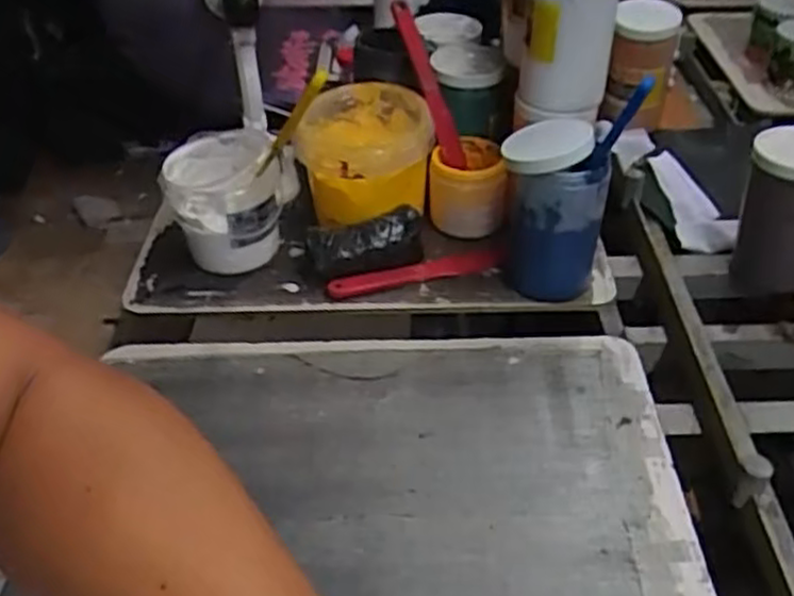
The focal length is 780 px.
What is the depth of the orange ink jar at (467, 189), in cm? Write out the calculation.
Edges: (469, 136), (469, 240)
True span ≈ 12.7 cm
Span in the image = 240 - 136 = 104 px
Distance from the camera = focal length × true span / span in the image = 780 × 12.7 / 104 = 95.2 cm
